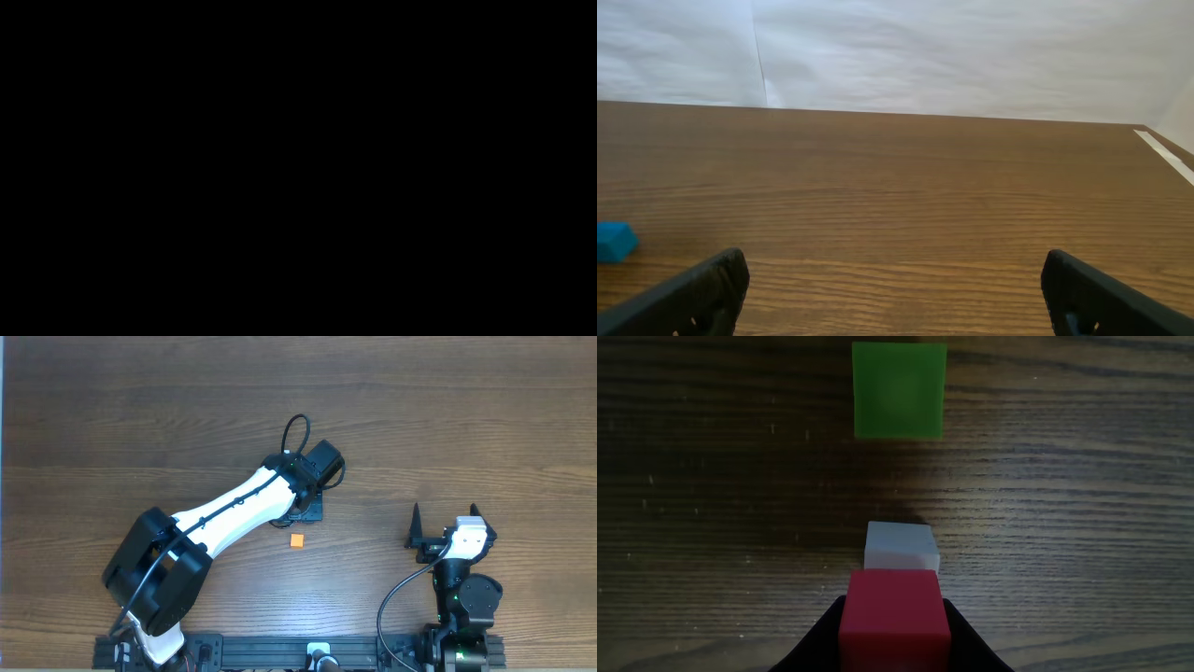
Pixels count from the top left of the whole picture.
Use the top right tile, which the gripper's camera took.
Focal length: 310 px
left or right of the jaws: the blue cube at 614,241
Confirmed: left.

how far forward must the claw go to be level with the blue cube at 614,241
14.3cm in the pointing direction.

